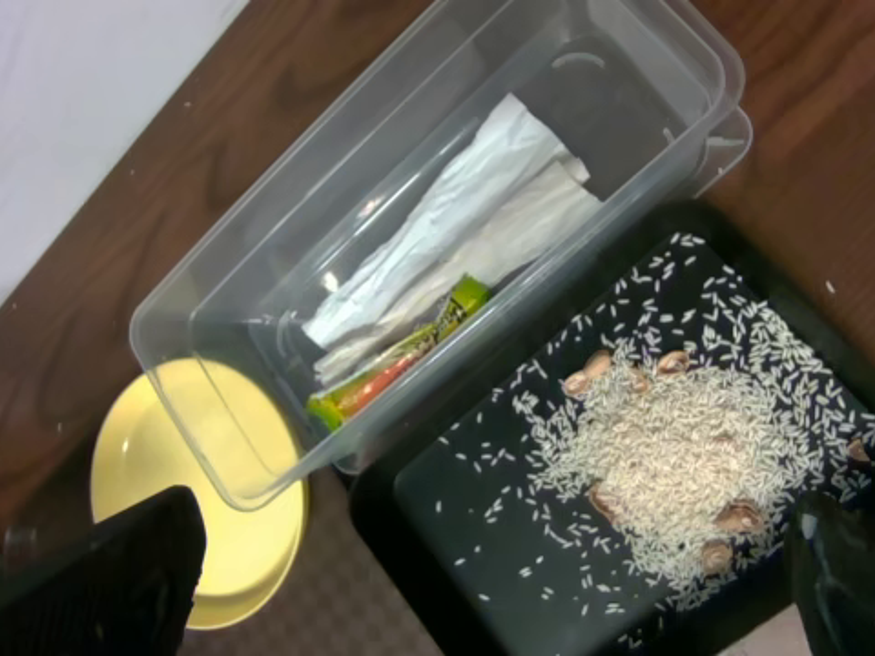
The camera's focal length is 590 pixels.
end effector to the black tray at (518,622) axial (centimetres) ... 17.7
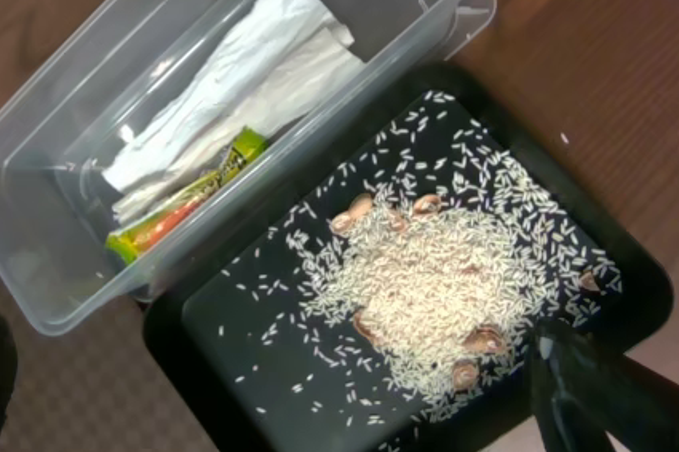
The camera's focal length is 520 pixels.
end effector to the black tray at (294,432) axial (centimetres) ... 17.7
